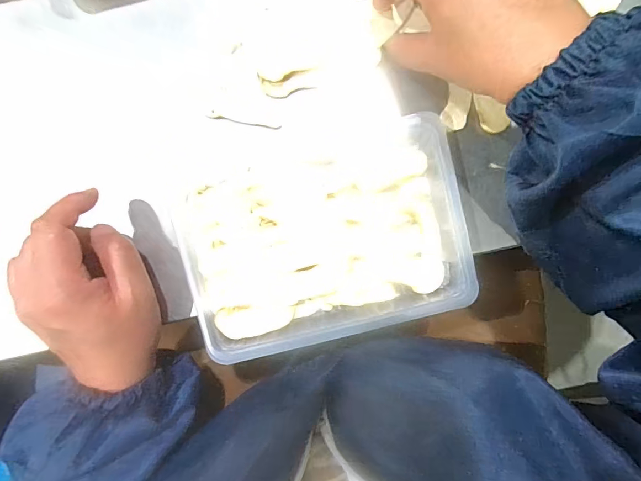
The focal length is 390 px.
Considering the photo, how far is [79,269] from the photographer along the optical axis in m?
0.254

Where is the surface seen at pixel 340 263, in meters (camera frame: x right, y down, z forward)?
(0.016, 0.018, 0.299)

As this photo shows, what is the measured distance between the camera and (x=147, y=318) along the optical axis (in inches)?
11.14

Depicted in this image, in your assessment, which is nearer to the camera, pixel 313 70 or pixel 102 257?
pixel 102 257

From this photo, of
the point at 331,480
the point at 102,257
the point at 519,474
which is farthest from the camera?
the point at 102,257

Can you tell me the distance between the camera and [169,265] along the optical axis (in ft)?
1.019

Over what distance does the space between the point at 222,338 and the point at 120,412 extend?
84 millimetres

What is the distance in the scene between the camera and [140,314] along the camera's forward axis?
0.912 feet

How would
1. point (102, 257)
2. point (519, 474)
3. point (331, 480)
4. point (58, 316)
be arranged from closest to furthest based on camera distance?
1. point (519, 474)
2. point (331, 480)
3. point (58, 316)
4. point (102, 257)

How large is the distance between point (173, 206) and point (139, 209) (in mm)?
37

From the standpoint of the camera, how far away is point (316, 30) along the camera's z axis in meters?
0.312

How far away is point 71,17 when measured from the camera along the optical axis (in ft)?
1.052

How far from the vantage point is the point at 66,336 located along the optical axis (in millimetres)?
253

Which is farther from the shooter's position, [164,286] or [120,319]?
[164,286]

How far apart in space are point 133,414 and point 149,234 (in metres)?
0.133

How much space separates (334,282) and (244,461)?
17.0 centimetres

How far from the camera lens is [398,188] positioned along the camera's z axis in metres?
0.304

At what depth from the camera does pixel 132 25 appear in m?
0.323

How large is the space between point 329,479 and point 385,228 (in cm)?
17.6

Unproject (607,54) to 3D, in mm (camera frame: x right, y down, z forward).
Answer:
(136, -88, 184)

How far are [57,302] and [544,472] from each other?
283 mm

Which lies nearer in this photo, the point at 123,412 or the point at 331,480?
the point at 331,480

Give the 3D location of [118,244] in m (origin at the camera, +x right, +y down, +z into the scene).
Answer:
(-0.139, 0.003, 0.276)
